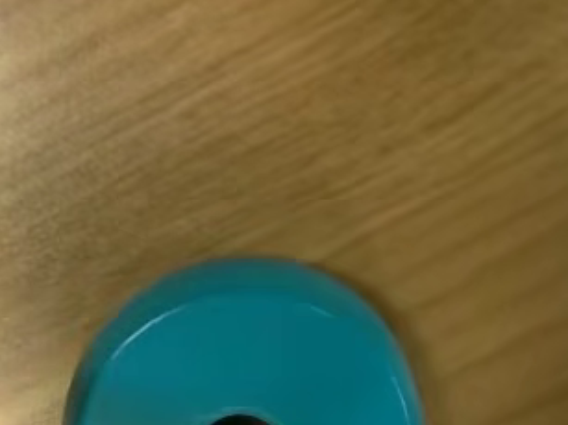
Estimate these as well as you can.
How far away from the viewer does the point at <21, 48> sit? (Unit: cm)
~12.9 cm
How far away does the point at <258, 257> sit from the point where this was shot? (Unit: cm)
~13.0 cm
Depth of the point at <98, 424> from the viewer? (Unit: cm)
~11.8 cm
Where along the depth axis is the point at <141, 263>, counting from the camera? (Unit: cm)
~13.5 cm
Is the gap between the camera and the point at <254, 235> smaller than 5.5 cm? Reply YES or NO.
NO
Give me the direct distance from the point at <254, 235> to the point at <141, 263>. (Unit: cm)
~2.2 cm
